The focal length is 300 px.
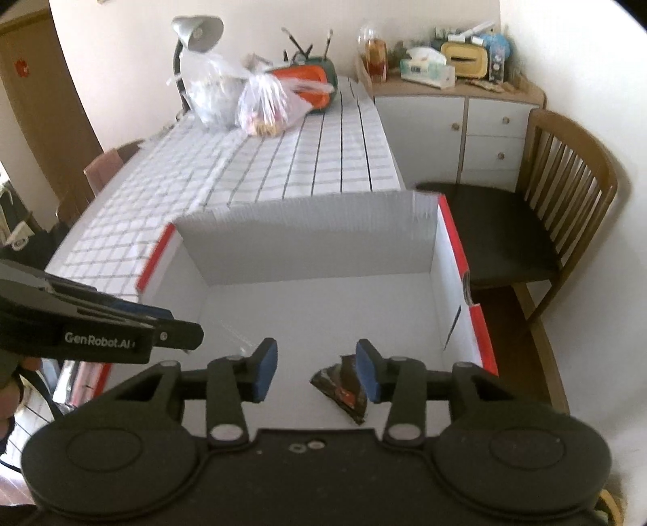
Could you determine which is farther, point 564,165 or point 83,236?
point 564,165

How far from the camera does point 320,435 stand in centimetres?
5.7

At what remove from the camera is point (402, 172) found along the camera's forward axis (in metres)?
0.937

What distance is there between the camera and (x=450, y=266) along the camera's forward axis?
0.225m

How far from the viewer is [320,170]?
512 mm

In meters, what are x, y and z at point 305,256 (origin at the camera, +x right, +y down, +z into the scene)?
(-0.013, -0.021, 0.320)

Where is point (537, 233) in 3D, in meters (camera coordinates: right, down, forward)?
(0.683, -0.131, 0.750)

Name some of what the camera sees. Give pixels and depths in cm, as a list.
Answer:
- dark triangular snack packet [344,390]: 23.6 cm
- wooden chair [546,194]: 73.8 cm
- lamp [194,36]: 61.2 cm
- white cabinet [456,133]: 79.7 cm

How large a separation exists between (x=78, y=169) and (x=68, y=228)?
1880 mm

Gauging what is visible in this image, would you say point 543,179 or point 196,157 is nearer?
point 196,157

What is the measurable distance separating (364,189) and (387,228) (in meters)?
0.189

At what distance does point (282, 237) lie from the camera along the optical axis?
0.303 m

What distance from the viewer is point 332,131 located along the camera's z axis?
0.620 metres

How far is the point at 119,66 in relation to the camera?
2.765ft

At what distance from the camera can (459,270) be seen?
199mm

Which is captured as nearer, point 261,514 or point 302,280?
point 261,514

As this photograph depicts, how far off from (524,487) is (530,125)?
3.517 feet

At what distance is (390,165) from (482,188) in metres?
0.637
